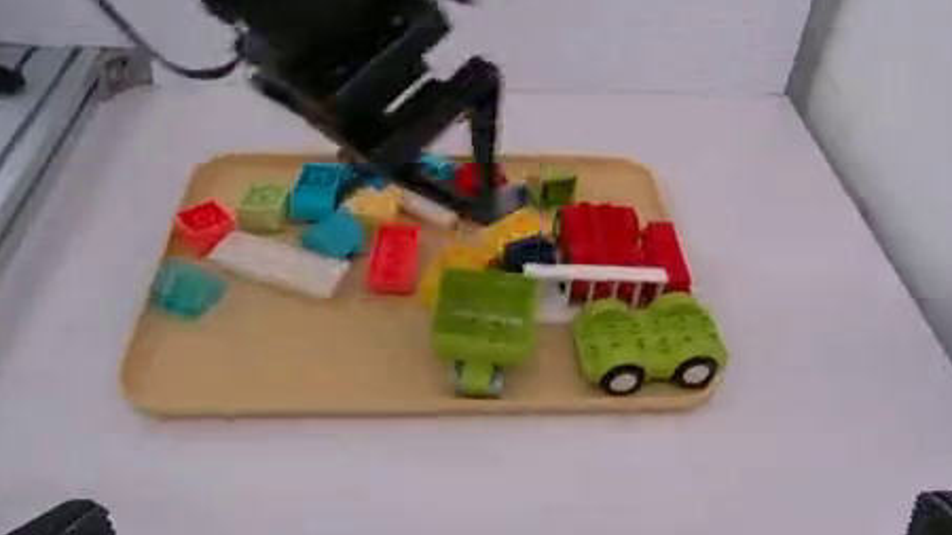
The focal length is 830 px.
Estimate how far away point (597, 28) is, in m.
0.784
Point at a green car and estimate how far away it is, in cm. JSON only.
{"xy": [667, 337], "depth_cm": 53.5}
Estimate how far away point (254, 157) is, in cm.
69.4
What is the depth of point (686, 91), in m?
0.836
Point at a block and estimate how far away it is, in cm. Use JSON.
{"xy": [390, 273], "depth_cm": 58.8}
